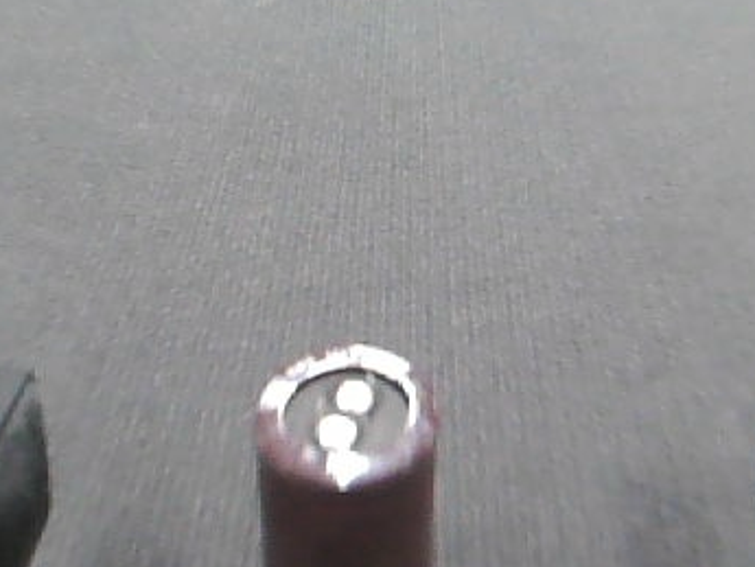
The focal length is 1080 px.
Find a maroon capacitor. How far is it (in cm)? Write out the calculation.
Location: (346, 421)
Edges: (261, 493), (432, 493)
Size in pixels = 432 - 261 = 171 px
Actual size ≈ 2.5 cm
Depth = focal length * actual size / size in pixels = 1080 * 2.5 / 171 = 15.8 cm
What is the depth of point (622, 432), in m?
0.223
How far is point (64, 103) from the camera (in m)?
0.310
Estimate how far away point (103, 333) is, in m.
0.233
